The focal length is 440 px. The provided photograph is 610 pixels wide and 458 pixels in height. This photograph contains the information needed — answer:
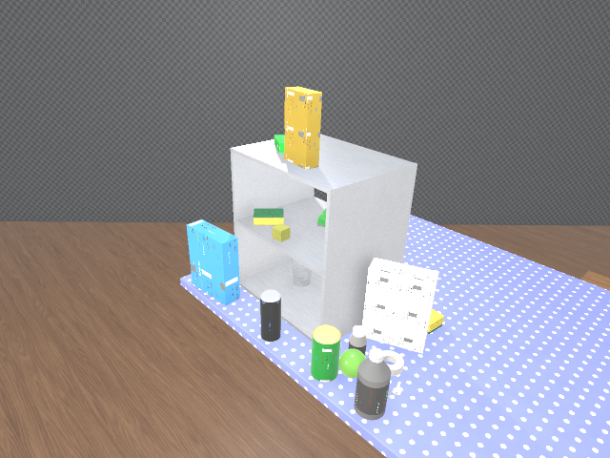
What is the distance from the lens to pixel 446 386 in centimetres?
103.4

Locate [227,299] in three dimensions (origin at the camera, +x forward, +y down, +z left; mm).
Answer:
(1283, 204, 226)

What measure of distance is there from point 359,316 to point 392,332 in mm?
103

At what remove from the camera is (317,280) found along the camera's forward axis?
1408 mm

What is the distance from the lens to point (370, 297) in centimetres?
112.1

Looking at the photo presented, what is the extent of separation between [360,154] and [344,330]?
18.68 inches

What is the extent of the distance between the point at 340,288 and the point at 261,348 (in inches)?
10.47

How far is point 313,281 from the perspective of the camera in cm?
140.3

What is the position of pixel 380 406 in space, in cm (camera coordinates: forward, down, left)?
(93.1, 37.5, -16.0)

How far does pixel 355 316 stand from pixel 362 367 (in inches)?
10.87

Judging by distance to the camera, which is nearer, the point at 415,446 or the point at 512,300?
the point at 415,446

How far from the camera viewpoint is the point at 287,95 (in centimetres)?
104.6

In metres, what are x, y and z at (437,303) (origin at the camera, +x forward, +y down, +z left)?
(1.328, 0.225, -0.400)

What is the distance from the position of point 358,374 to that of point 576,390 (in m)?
0.54

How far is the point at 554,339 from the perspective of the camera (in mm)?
1198

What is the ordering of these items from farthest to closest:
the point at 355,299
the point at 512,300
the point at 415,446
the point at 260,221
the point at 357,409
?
1. the point at 512,300
2. the point at 260,221
3. the point at 355,299
4. the point at 357,409
5. the point at 415,446

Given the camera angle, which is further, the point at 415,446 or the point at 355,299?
the point at 355,299

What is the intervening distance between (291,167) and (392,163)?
0.854ft

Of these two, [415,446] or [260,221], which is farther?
[260,221]

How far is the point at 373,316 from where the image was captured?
44.96 inches

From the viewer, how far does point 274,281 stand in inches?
54.96

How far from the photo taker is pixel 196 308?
2.68 m

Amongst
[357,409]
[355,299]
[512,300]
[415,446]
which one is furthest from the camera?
[512,300]
